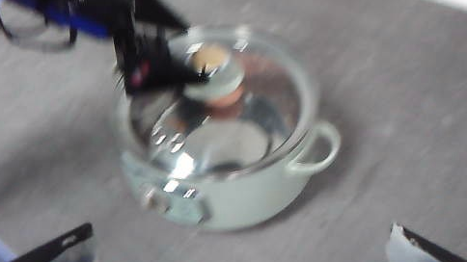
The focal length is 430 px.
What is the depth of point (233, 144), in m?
0.580
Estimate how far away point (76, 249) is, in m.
0.113
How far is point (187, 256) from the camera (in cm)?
52.8
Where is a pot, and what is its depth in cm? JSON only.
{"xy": [219, 152], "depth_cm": 57.5}
